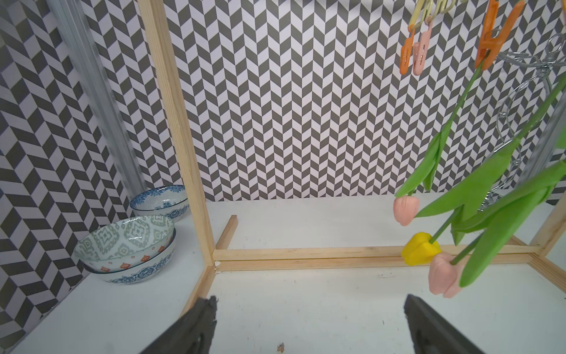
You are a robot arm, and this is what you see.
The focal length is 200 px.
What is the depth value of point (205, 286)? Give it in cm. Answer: approximately 31.2 cm
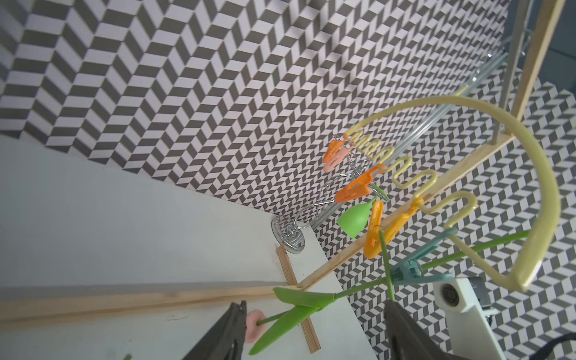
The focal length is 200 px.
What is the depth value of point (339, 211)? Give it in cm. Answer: approximately 90.6 cm
